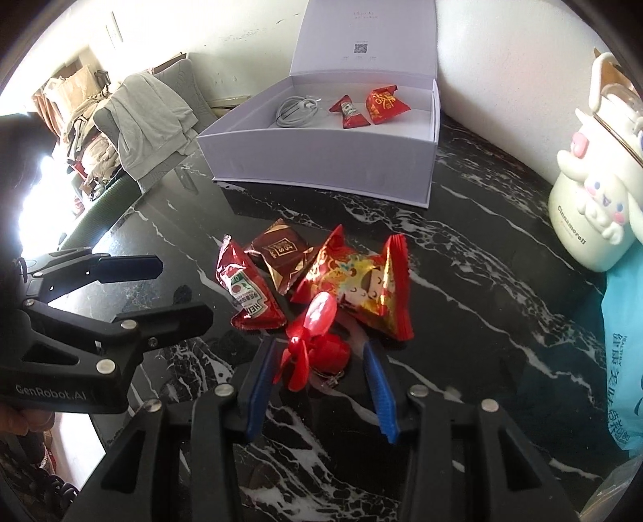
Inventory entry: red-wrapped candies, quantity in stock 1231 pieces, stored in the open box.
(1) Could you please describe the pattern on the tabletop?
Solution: The tabletop is black with white, marble-like veins running across it.
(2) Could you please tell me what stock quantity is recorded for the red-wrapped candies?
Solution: 1231 pieces
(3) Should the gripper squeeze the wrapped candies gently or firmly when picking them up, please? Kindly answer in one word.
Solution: Gently
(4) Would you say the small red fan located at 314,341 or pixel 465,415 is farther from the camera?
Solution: The small red fan located at 314,341.
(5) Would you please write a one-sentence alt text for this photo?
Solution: A gripper with blue-edged fingers reaches toward wrapped candies and a small red propeller-like item on a dark marbled table, with an open pale box behind them.
